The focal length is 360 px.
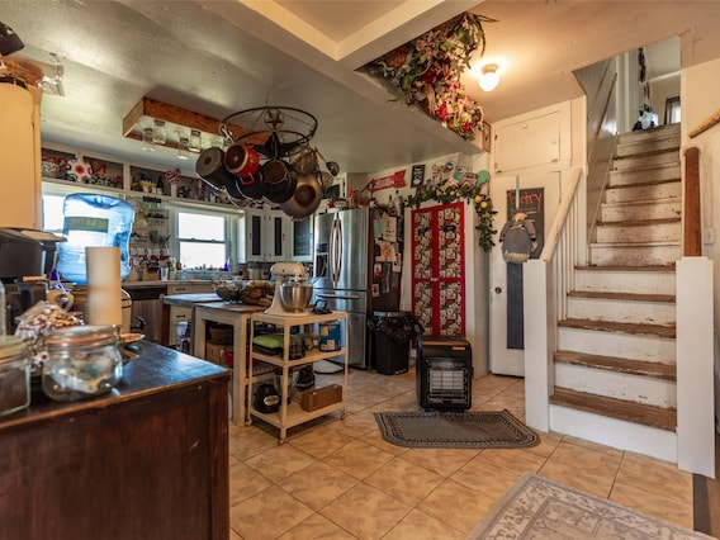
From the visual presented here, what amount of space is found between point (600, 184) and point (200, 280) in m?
5.19

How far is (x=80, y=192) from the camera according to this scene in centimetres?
434

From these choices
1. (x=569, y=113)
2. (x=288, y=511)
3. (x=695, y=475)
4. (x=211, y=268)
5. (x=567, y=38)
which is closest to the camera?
(x=288, y=511)

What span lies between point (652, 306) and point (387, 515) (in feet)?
8.14

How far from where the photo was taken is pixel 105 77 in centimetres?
259

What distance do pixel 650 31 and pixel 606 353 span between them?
7.44 ft

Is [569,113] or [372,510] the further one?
[569,113]

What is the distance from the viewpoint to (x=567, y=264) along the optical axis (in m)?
3.21

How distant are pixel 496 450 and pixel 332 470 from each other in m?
1.06

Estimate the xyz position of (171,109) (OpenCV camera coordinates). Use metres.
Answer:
(-1.55, -1.32, 2.90)

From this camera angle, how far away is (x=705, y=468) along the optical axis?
6.91ft

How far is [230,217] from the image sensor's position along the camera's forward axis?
5923 millimetres

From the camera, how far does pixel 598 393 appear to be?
2673 millimetres

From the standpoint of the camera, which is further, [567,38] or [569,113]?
[569,113]

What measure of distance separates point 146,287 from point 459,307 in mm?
3879

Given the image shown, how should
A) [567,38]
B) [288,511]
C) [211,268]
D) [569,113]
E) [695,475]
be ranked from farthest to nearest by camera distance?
[211,268], [569,113], [567,38], [695,475], [288,511]

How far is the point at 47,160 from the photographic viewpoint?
4.08 m

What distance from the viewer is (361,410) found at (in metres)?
2.98

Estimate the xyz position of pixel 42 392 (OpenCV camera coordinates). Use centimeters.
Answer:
(-69, 27, 76)

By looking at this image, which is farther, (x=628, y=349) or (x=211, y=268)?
(x=211, y=268)

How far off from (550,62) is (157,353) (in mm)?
3364

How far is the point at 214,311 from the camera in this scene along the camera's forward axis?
2.85m

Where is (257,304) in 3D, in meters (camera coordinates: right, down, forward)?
(-0.84, 0.29, 2.94)
